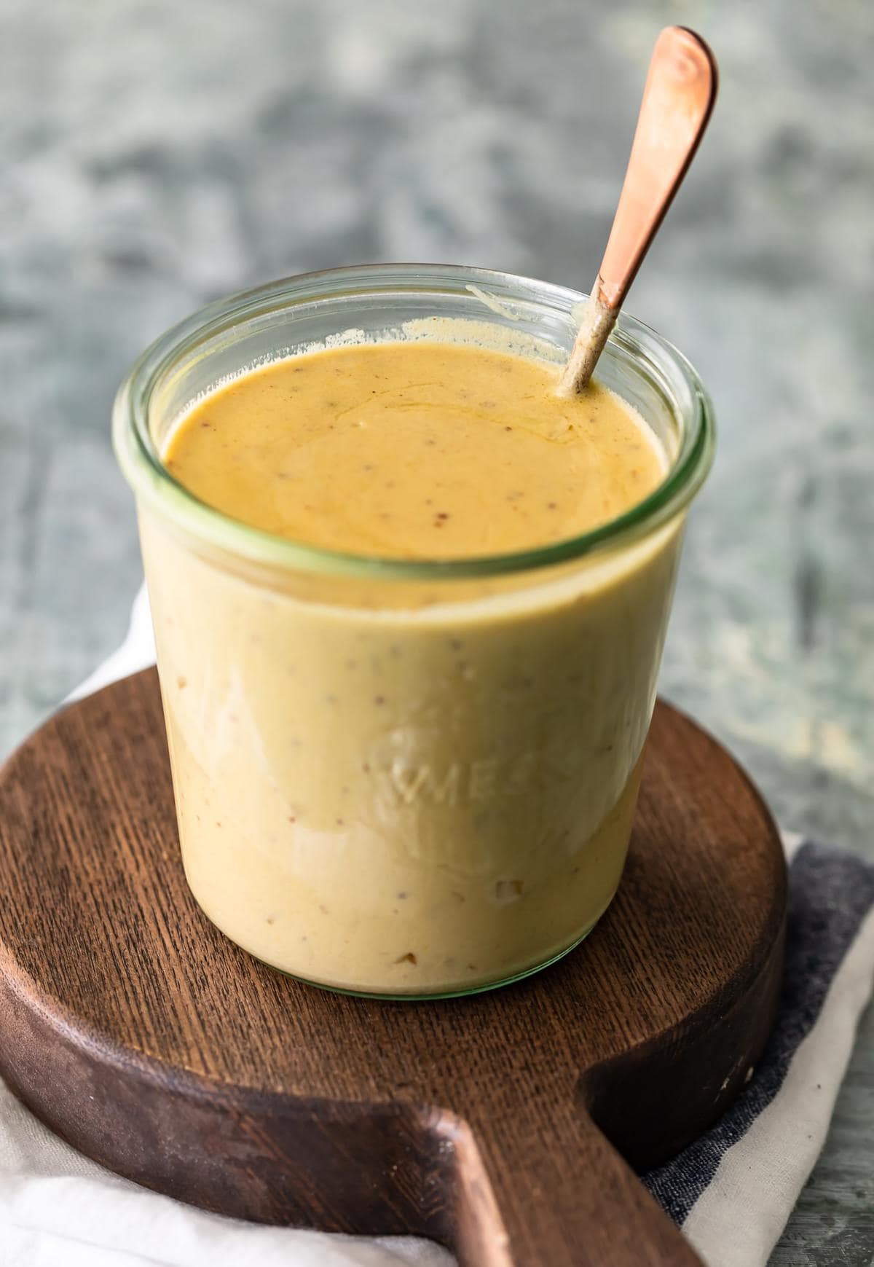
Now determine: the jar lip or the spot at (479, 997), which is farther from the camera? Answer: The spot at (479, 997).
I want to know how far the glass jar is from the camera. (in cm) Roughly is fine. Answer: Approximately 39 cm.
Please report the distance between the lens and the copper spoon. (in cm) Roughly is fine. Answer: Approximately 41 cm.
